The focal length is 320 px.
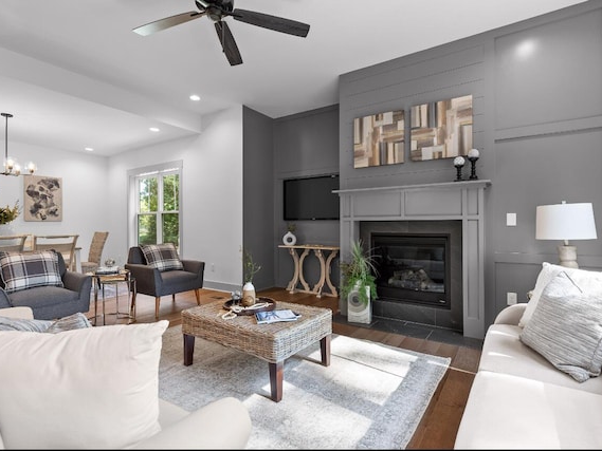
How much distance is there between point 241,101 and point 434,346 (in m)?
3.95

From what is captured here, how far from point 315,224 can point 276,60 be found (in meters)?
2.26

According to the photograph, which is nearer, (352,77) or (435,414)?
(435,414)

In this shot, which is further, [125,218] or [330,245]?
[125,218]

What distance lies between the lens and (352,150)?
12.3 feet

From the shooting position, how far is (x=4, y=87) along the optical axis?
360 cm

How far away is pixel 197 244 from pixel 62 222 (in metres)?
3.21

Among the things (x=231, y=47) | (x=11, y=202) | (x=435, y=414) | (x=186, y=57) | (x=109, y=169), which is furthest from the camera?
(x=109, y=169)

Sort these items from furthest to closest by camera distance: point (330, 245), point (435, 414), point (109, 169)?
point (109, 169) → point (330, 245) → point (435, 414)

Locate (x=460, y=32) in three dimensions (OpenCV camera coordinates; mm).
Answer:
(1497, -1811, 2970)

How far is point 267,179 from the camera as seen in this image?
5128 mm

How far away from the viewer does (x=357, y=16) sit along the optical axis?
9.06 ft

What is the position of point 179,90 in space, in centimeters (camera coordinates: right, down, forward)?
(-160, -178, 425)

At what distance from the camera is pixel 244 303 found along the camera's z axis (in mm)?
2340

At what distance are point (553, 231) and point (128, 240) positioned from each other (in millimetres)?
6840

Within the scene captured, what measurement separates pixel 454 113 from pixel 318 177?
210 cm

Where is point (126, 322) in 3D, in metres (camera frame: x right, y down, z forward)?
(-1.77, 0.99, 3.30)

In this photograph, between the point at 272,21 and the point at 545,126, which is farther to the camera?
the point at 545,126

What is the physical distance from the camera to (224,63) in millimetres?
3575

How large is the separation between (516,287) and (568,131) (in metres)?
1.39

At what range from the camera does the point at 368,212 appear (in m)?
3.51

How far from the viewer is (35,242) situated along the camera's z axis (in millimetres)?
4417

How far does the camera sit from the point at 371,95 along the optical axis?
362 cm
